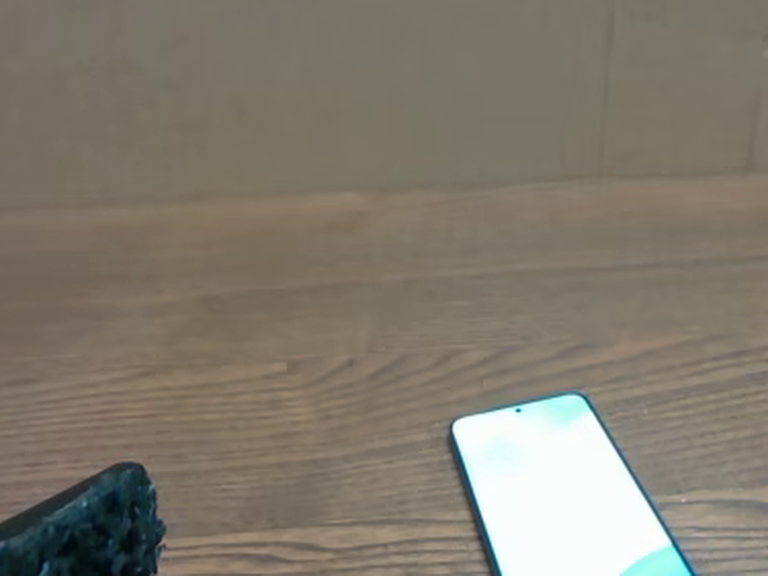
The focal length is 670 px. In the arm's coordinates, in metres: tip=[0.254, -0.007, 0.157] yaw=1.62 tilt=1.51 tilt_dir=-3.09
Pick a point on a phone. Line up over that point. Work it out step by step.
Phone: pixel (594, 574)
Spot straight below the gripper: below the image
Gap right in the image ≈ 0.044 m
Gap up in the image ≈ 0.104 m
Image right, in the arm's axes = (cos(yaw), sin(yaw)) = (cos(1.62), sin(1.62)) = (-0.049, 0.999)
Image up, in the arm's axes = (-sin(yaw), cos(yaw)) = (-0.999, -0.049)
Move = gap right · image right + gap up · image up = 0.044 · (-0.049, 0.999) + 0.104 · (-0.999, -0.049) = (-0.106, 0.039) m
Target = tip + move = (0.254, -0.007) + (-0.106, 0.039) = (0.148, 0.032) m
Length of the move = √((-0.106)² + 0.039²) = 0.113 m
Lined up already (within 0.02 m)? 0.113 ≥ 0.02, so no
